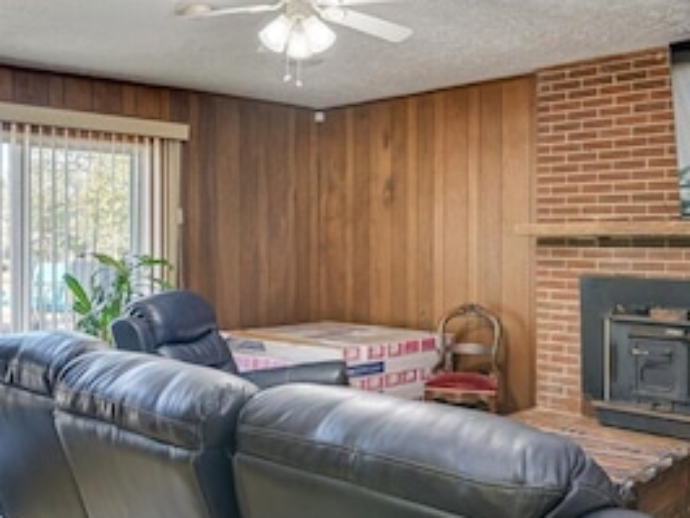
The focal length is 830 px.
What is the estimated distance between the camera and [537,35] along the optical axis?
4000 millimetres

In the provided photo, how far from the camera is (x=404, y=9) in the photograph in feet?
11.5

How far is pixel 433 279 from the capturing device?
5.58m

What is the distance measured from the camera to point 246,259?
18.9 ft

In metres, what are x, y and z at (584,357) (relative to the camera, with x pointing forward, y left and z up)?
(4.62, -1.33, -0.55)

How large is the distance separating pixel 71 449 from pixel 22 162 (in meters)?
3.13

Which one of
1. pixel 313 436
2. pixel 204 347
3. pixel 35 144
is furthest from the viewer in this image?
pixel 35 144

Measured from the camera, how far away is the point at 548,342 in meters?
4.82

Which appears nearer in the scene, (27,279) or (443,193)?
(27,279)

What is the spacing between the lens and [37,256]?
4.63 metres

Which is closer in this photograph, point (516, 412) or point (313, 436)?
point (313, 436)

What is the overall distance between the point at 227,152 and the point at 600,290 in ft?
8.60

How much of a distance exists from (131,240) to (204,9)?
235cm

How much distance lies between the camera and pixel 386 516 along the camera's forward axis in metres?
1.20

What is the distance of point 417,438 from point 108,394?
77 cm

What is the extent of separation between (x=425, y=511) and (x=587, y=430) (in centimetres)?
326

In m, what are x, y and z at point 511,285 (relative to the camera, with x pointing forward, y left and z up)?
(5.13, -1.03, -0.16)

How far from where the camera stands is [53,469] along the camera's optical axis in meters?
2.00

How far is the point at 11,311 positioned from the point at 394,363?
7.25ft

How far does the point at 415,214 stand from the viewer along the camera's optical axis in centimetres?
565

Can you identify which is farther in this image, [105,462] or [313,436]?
[105,462]

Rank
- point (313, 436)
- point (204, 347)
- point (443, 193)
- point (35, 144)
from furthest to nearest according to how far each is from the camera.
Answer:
point (443, 193)
point (35, 144)
point (204, 347)
point (313, 436)

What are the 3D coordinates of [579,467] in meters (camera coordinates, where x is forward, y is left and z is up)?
(1.12, -0.32, -0.28)
